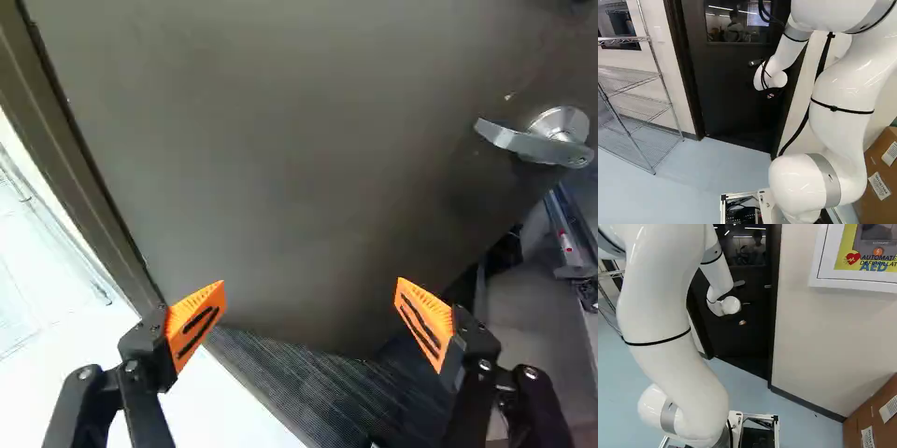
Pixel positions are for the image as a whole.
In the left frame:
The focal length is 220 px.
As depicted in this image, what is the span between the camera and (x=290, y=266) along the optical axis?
603 millimetres

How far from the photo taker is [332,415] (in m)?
0.86

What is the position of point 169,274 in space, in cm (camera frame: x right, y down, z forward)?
(-47.8, 14.2, 76.7)

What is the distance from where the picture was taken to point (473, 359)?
0.352 ft

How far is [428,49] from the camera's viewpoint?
0.844 ft

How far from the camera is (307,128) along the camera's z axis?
346 mm

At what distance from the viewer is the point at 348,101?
1.021 ft

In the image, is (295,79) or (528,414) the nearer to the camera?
(528,414)

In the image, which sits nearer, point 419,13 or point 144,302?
point 419,13

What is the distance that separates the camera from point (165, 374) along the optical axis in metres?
0.11

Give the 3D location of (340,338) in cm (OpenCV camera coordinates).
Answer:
(13.0, 41.4, 88.1)

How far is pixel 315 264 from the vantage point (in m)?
0.58

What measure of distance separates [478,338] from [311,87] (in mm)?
331

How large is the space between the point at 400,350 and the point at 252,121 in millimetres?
1161

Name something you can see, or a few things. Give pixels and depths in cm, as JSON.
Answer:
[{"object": "door", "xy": [279, 168], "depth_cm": 40.4}]

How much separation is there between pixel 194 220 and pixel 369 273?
45.4 cm

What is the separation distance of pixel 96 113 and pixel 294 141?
0.37 meters

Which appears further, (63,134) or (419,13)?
(63,134)
